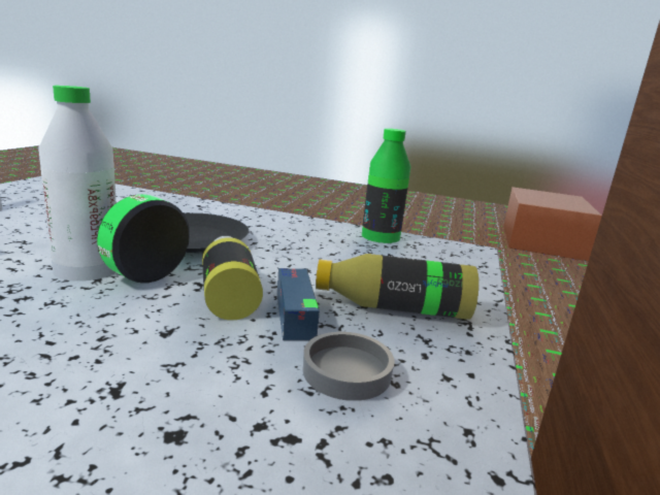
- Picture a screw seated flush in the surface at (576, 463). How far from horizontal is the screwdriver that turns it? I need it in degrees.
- 0 deg
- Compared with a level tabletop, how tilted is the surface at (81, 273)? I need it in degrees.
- 90 deg
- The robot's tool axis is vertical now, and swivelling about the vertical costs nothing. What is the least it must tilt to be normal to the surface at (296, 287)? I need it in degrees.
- 0 deg
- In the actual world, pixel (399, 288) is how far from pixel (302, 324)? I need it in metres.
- 0.10 meters
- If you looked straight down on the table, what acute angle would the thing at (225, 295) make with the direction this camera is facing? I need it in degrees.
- 17 deg
